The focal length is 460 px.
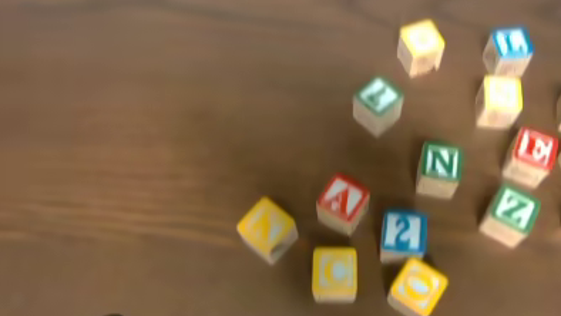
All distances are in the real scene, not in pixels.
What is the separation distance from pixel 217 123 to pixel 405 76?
170 millimetres

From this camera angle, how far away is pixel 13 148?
41.9 centimetres

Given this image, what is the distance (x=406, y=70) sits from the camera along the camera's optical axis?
407mm

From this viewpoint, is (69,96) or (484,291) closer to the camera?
(484,291)

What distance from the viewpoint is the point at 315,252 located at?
0.31 m

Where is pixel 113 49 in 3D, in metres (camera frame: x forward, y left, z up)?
(0.459, 0.152, 0.100)

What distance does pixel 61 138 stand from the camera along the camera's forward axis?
0.42 m

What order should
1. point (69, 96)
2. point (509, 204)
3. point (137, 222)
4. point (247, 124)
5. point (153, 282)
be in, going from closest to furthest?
1. point (509, 204)
2. point (153, 282)
3. point (137, 222)
4. point (247, 124)
5. point (69, 96)

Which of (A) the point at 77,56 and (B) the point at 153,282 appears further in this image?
(A) the point at 77,56

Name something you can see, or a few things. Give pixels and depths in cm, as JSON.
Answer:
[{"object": "blue cube", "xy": [403, 234], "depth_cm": 31.0}]

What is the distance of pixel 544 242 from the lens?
1.057 ft

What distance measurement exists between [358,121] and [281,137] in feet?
0.22

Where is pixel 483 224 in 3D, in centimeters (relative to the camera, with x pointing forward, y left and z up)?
(32.2, -14.9, -4.9)

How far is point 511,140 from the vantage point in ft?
1.20

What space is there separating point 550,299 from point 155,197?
0.31 meters

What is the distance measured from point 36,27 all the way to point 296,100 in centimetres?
26.6

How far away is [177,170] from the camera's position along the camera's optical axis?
1.281 feet

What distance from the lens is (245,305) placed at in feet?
1.09
